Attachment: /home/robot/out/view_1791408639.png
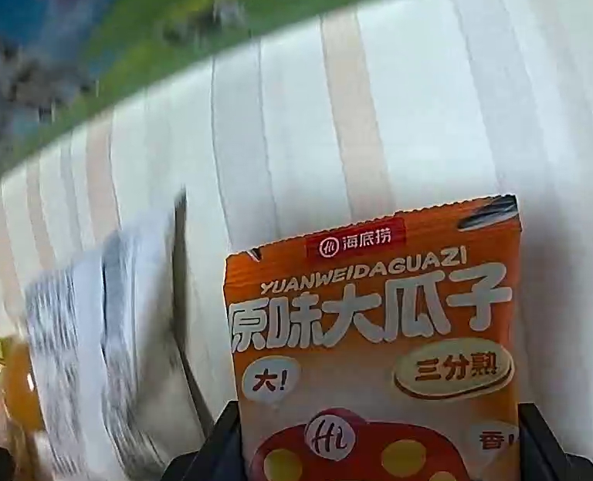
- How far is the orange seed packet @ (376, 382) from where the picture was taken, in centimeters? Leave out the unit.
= 9.5
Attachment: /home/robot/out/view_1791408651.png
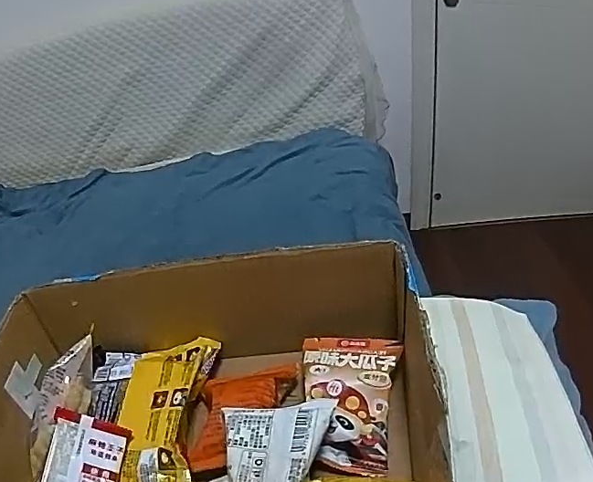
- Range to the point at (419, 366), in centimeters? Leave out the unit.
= 38.6
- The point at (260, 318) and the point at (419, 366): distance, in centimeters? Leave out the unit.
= 15.9
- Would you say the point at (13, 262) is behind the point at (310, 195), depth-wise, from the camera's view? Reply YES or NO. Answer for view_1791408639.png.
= YES
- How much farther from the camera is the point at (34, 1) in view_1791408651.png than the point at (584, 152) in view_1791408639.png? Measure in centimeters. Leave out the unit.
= 153.2
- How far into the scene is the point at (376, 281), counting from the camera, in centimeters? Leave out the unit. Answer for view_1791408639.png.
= 10.1
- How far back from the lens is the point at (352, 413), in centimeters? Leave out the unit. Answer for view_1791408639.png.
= 9.5
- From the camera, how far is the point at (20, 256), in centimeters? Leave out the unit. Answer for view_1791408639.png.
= 21.0
